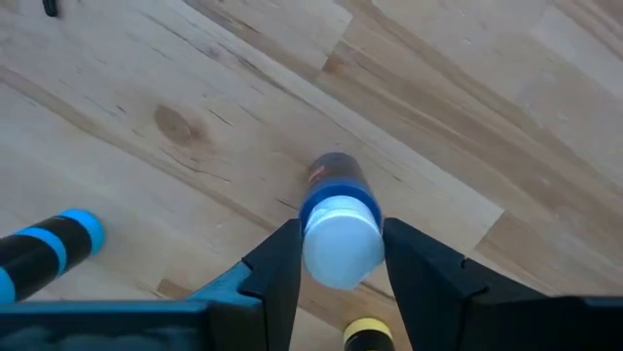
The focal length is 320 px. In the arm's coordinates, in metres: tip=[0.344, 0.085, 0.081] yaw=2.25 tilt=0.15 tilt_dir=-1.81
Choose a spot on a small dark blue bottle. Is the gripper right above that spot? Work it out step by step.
Small dark blue bottle: pixel (336, 210)
Where the gripper would land: (348, 229)
Offset right in the picture ≈ -0.004 m
Offset up in the picture ≈ 0.009 m
Picture right, in the arm's axes = (cos(yaw), sin(yaw)) = (cos(2.25), sin(2.25)) = (-0.628, 0.778)
Picture up, in the arm's axes = (-sin(yaw), cos(yaw)) = (-0.778, -0.628)
Move = offset right × picture right + offset up × picture up = -0.004 × (-0.628, 0.778) + 0.009 × (-0.778, -0.628) = (-0.004, -0.009) m
Goal = tip + move = (0.344, 0.085) + (-0.004, -0.009) = (0.340, 0.076) m
Length of the move = √((-0.004)² + (-0.009)²) = 0.010 m
Lined up (within 0.02 m)? 0.010 < 0.02, so yes
